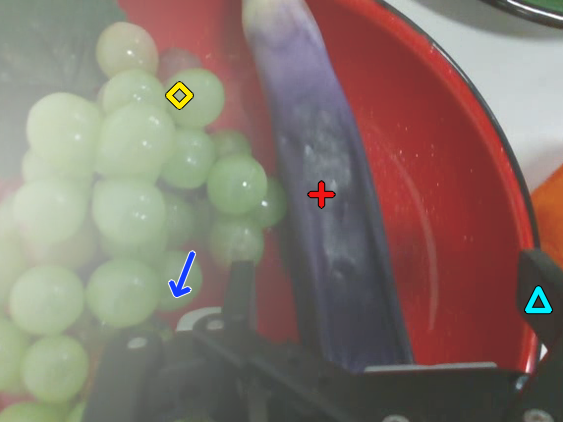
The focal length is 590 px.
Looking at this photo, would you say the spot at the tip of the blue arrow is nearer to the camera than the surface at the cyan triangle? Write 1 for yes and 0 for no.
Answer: 0
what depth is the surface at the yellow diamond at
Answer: Maybe 19.8 cm.
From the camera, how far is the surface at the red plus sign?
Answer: Roughly 20.4 cm from the viewpoint.
